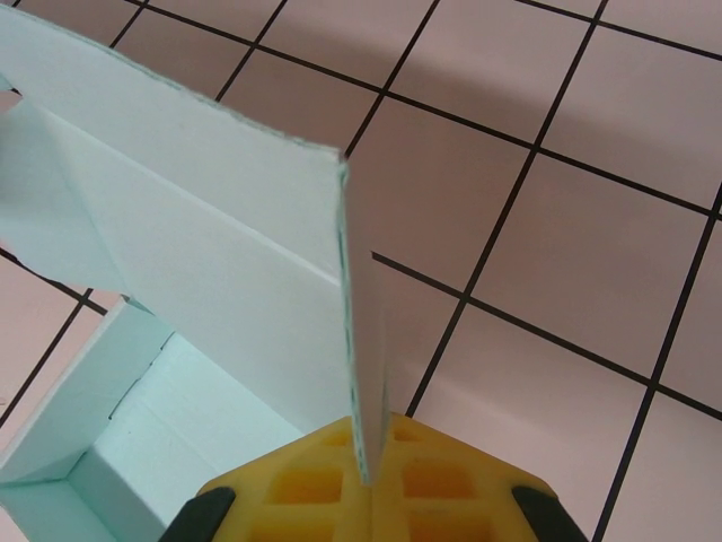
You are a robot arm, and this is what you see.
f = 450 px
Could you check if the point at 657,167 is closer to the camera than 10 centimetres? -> No
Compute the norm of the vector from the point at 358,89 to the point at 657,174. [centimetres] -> 18.3
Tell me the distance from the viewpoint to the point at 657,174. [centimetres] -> 24.7
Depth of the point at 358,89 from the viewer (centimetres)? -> 28.5
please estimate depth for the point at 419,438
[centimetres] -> 7.7
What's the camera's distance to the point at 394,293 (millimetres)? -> 245
